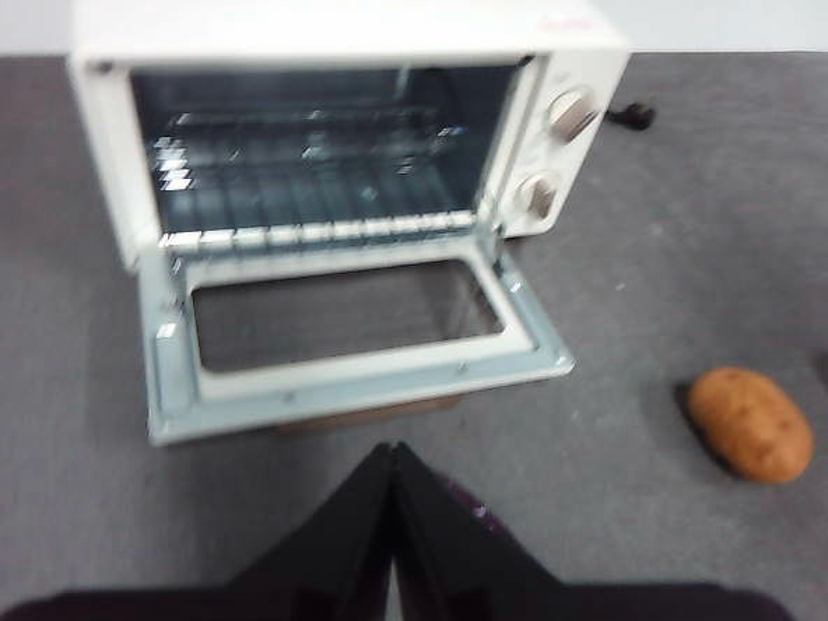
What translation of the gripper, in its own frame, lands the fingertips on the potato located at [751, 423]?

0.249 metres right, 0.141 metres down, 0.289 metres forward

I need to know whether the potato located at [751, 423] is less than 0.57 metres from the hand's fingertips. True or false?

true

